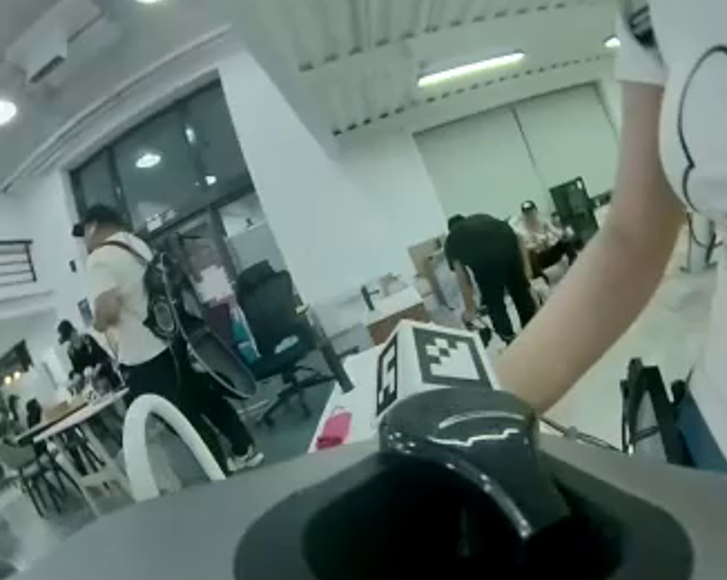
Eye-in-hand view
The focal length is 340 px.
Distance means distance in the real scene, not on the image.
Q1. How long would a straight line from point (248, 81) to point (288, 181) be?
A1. 1650 mm

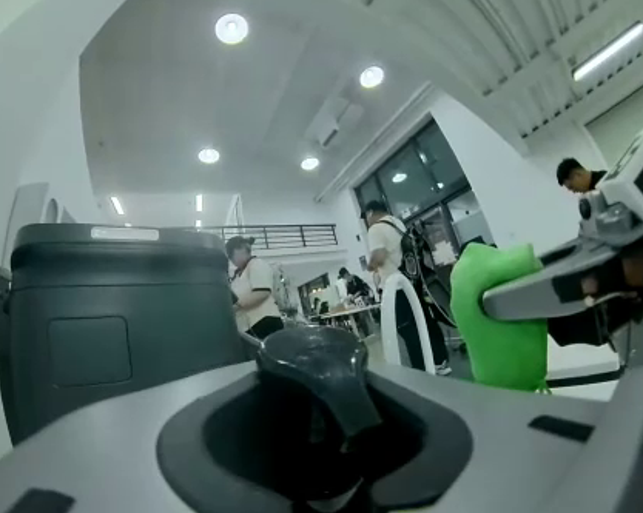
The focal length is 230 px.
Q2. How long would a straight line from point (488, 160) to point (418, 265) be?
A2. 3711 mm

